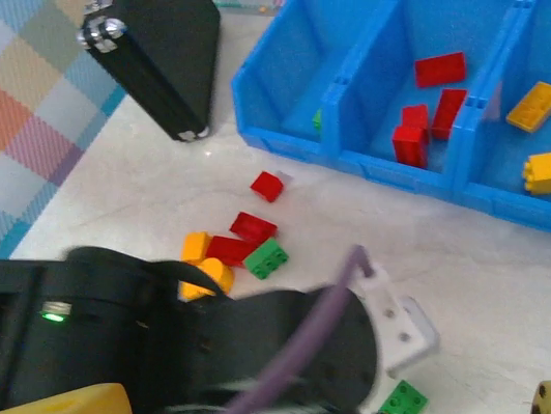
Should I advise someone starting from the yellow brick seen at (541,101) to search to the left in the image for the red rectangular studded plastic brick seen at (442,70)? yes
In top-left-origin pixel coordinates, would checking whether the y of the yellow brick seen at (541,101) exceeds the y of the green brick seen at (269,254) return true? no
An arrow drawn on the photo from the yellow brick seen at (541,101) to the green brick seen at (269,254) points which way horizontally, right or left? left
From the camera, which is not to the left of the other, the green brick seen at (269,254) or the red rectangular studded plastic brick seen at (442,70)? the red rectangular studded plastic brick
